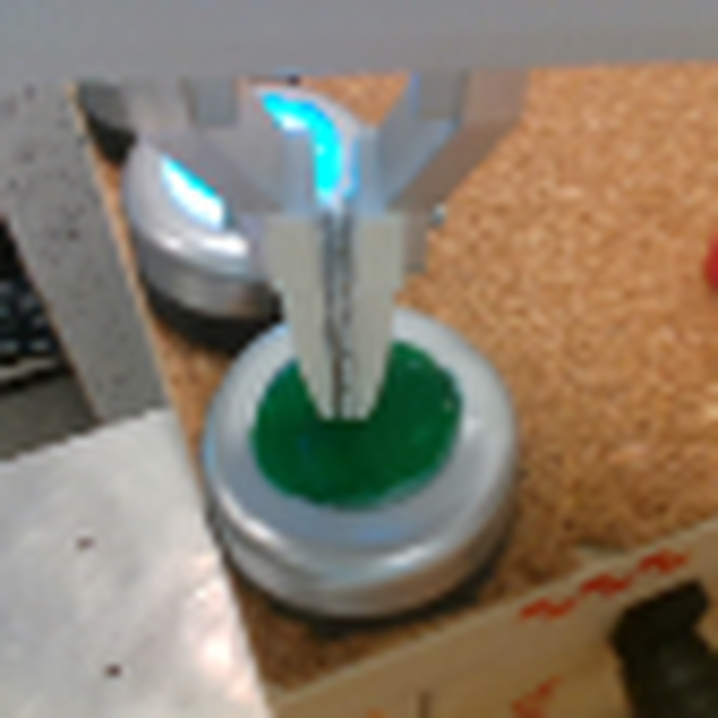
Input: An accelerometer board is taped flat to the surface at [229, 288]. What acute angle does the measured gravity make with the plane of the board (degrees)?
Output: 10
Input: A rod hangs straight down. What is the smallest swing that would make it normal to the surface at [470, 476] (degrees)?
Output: 18
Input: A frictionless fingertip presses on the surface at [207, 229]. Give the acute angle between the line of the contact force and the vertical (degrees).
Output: 35
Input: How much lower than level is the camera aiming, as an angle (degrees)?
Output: 55
